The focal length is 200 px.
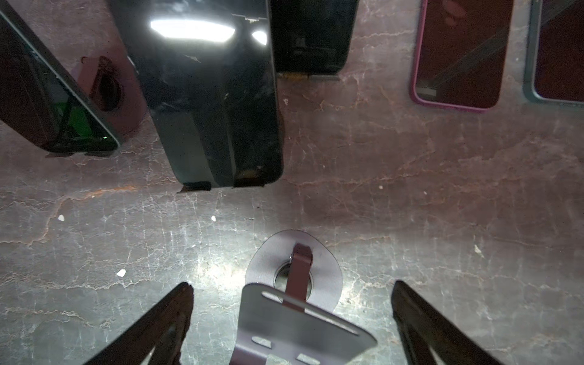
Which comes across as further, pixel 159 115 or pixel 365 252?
pixel 365 252

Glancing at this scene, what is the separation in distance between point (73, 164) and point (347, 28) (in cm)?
27.3

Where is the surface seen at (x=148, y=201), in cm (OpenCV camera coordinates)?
(-13.4, 2.2, 19.7)

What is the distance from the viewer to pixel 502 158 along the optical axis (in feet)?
0.585

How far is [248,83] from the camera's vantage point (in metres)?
0.105

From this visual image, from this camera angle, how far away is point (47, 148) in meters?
0.173

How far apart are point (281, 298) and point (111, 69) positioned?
0.253 meters

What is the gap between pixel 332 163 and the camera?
0.187 metres

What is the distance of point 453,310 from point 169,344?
217 millimetres

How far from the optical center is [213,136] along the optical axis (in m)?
0.119

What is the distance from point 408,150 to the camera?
7.22 inches

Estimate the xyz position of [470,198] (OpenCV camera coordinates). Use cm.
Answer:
(15.9, 1.7, 17.9)

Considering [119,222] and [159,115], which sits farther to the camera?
[119,222]

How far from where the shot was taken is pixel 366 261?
0.599ft

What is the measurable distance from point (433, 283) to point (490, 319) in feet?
0.175

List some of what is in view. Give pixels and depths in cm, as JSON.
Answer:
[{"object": "propped phone", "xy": [202, 94], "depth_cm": 10.7}]

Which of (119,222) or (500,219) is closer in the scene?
(500,219)

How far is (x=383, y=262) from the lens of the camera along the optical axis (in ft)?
0.596
